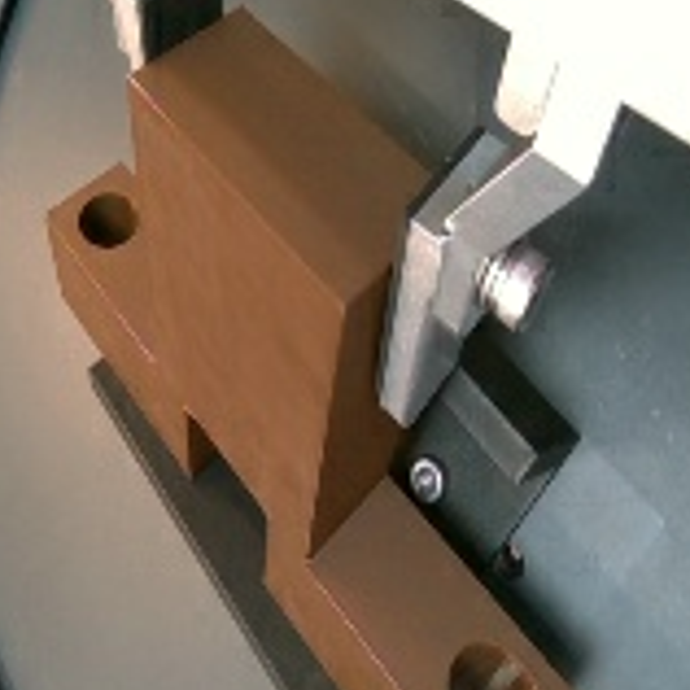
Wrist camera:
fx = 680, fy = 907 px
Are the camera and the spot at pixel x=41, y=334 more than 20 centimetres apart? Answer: Yes
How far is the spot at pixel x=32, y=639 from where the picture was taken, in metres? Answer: Roughly 0.284 metres
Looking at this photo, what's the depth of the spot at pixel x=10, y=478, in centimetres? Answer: Roughly 29.3 centimetres
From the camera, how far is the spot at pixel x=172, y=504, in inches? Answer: Roughly 7.8 inches
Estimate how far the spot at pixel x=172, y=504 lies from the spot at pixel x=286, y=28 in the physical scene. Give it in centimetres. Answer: Roughly 12.2 centimetres
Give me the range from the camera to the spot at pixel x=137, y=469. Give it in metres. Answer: Roughly 0.256 metres
